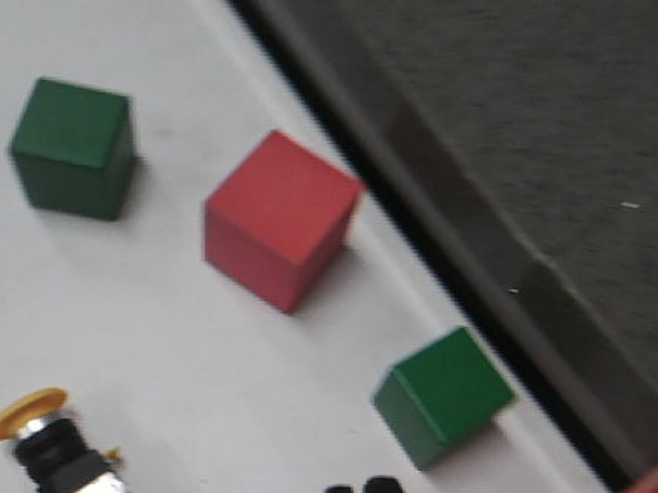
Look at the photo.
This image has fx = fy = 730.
Were the wrist camera rolled upside down about its lens axis, would the green cube near (73, 141) show up to the left or right of the red cube near (278, 216)?
=> right
Rotate the picture 90 degrees clockwise. Does the red cube near (278, 216) end up below or above the green cube near (73, 141)?
=> below
